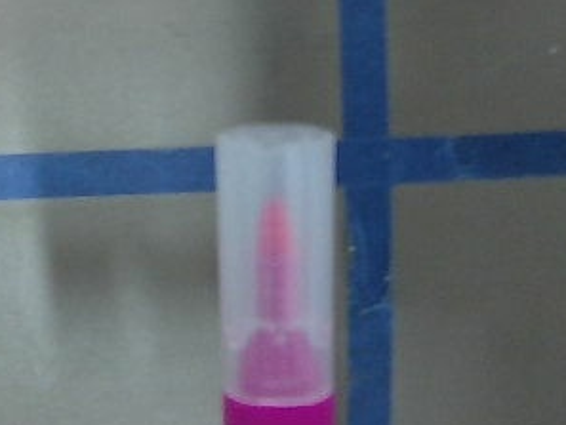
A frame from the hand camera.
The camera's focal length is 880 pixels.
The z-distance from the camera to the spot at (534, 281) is 20.3 centimeters.
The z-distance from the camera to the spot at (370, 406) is 20.6 centimeters.
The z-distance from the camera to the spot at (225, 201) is 14.7 centimeters.
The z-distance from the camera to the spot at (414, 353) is 20.5 centimeters.
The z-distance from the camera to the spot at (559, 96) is 19.6 centimeters.
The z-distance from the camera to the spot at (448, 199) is 19.9 centimeters.
